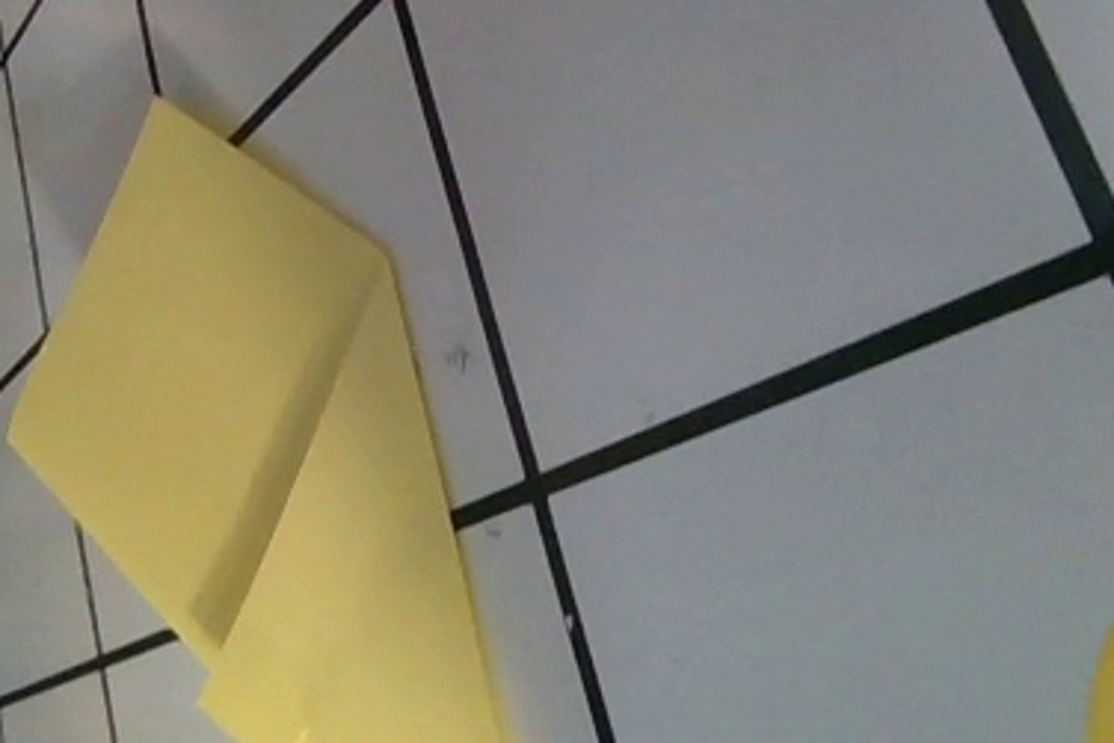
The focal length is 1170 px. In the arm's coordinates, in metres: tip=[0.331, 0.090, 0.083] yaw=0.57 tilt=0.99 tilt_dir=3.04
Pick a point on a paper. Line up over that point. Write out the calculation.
Paper: pixel (223, 415)
Spot straight below the gripper: (964, 577)
Offset right in the picture ≈ -0.171 m
Offset up in the picture ≈ 0.017 m
Picture right, in the arm's axes = (cos(yaw), sin(yaw)) = (cos(0.57), sin(0.57)) = (0.842, 0.540)
Picture up, in the arm's axes = (-sin(yaw), cos(yaw)) = (-0.540, 0.842)
Move = offset right × picture right + offset up × picture up = -0.171 × (0.842, 0.540) + 0.017 × (-0.540, 0.842) = (-0.153, -0.078) m
New position = tip + move = (0.331, 0.090) + (-0.153, -0.078) = (0.178, 0.012) m
Length of the move = √((-0.153)² + (-0.078)²) = 0.172 m
Lined up before moving (within 0.02 m)? 0.172 ≥ 0.02, so no
